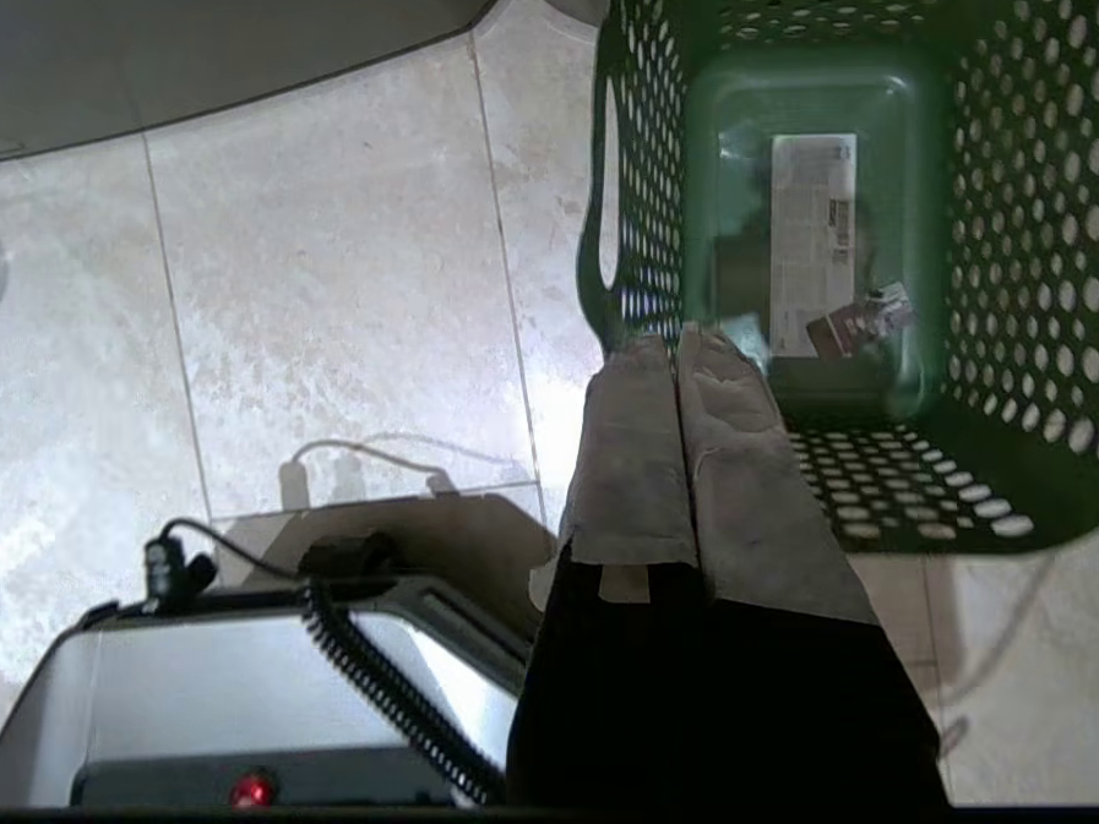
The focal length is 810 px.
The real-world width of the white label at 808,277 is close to 68 mm.
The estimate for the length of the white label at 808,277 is 183 mm.
